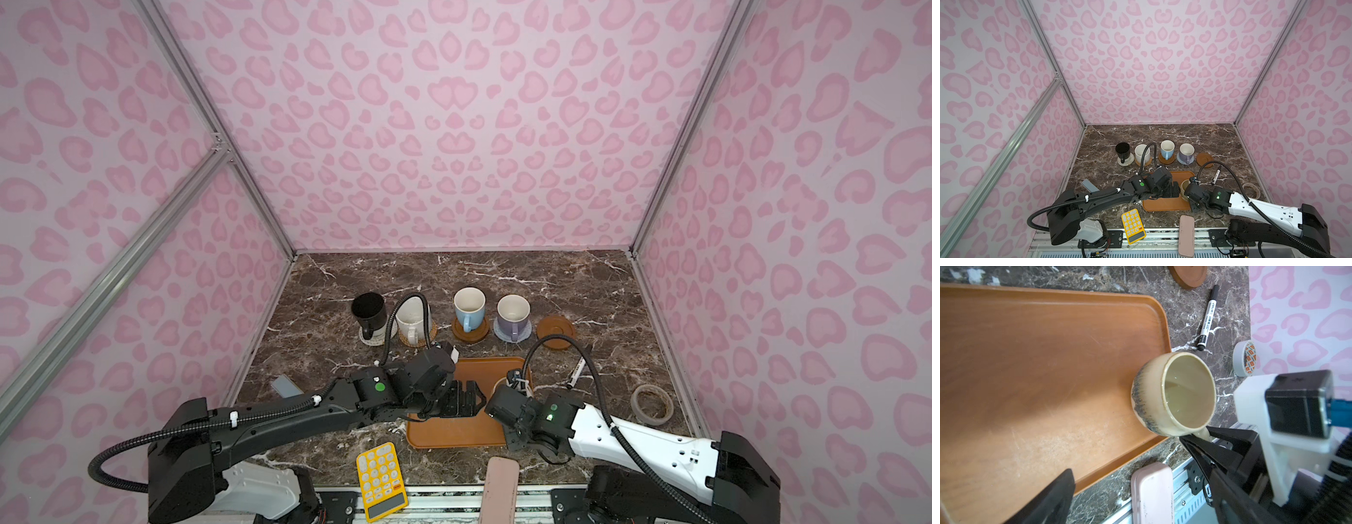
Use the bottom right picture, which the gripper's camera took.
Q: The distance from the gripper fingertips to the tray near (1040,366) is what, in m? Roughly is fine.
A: 0.15 metres
